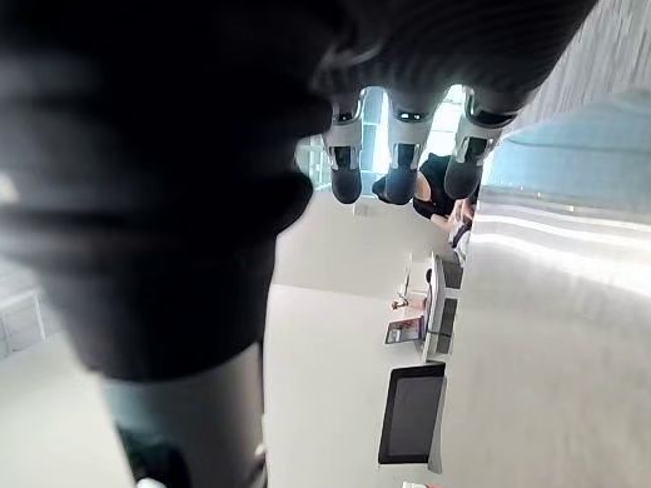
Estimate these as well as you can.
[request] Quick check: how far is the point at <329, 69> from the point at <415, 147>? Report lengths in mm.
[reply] 95
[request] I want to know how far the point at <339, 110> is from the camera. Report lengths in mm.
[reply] 134
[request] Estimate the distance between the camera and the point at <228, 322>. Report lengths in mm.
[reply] 63
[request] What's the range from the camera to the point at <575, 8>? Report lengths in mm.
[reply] 71
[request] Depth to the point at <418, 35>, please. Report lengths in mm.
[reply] 76
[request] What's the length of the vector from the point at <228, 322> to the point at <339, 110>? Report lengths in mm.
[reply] 95
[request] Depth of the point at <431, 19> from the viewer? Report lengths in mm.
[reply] 72
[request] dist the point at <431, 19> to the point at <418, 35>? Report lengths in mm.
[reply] 4
